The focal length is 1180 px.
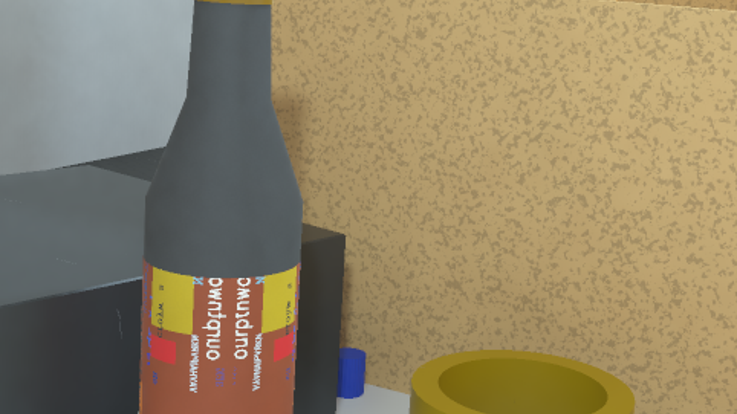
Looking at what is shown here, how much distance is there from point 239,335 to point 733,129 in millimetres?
248

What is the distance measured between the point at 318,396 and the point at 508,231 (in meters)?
0.13

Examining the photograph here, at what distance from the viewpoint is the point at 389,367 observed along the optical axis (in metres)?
0.65

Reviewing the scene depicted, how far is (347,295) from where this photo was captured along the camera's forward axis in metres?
0.66

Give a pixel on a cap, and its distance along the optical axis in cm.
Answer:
[350,373], 63.4 cm

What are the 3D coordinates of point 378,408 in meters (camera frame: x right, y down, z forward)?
(0.006, 0.105, 0.625)

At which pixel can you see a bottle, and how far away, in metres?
[220,275], 0.436 metres

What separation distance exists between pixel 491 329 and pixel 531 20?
0.16 meters

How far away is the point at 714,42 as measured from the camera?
1.742 feet

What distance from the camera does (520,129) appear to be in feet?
1.93

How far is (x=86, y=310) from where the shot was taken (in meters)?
0.48

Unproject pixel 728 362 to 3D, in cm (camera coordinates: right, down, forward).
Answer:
(17.0, 7.4, 55.3)

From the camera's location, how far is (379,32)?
62.0 centimetres

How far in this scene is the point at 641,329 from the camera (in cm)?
57.2

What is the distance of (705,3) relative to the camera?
813 mm
